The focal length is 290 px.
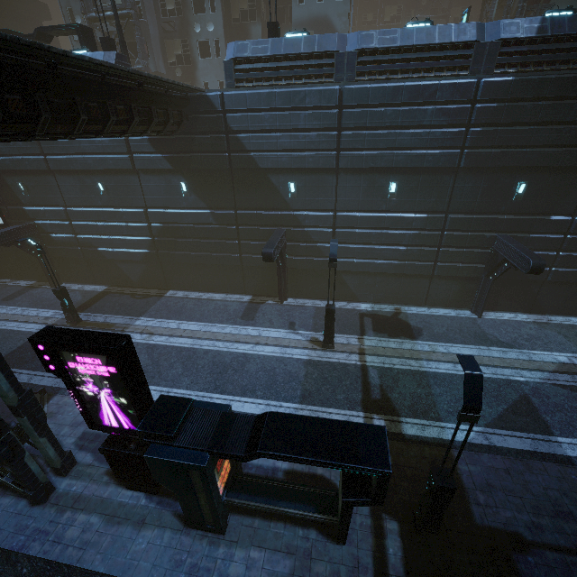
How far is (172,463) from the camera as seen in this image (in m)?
6.84

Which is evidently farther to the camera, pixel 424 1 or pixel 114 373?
pixel 424 1

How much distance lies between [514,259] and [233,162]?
49.9 feet

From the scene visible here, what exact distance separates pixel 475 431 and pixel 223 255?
52.3ft

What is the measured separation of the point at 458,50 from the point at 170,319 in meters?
20.0

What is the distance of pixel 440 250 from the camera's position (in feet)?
54.3

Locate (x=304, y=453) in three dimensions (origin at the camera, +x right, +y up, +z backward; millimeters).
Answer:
(354, -3712, -6473)

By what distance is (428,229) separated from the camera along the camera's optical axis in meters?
16.1

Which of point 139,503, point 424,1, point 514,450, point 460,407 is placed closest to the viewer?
point 139,503

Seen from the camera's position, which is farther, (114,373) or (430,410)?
(430,410)

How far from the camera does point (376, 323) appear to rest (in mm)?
17109

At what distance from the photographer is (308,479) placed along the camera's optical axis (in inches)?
376

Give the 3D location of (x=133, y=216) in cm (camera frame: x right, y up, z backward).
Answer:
(-1008, 467, -1881)

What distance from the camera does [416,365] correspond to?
14.0 meters

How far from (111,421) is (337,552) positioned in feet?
23.5

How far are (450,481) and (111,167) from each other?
2166 centimetres

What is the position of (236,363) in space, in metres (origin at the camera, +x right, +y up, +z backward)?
(-2.59, -3.76, -14.41)

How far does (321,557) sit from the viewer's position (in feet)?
25.6

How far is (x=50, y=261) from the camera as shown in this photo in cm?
2158

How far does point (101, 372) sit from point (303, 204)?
13.2 meters

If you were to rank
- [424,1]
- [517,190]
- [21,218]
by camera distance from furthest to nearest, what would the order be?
[424,1]
[21,218]
[517,190]

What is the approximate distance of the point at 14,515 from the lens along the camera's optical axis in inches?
349

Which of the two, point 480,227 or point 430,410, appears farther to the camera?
point 480,227
